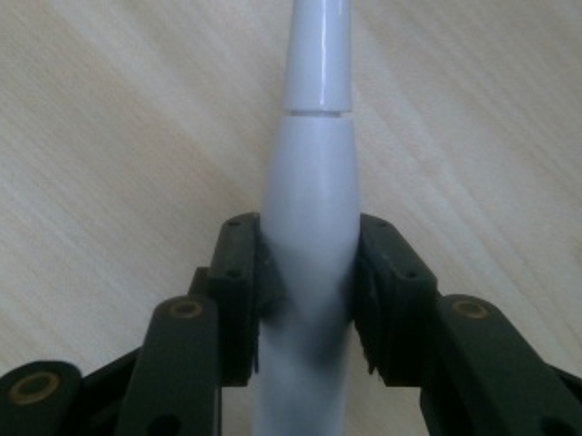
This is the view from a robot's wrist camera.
[request] What's the distance to the white toothbrush at (310, 182) from the camera position in centimeters? Number only.
[reply] 8.3
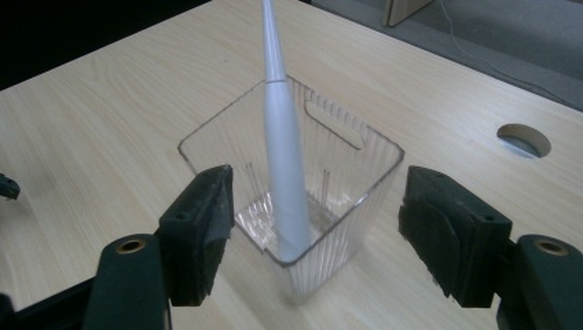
[request] What's the distance to the toothbrush at (283, 165) from the camera position in centimeters? Number only.
[reply] 19.3
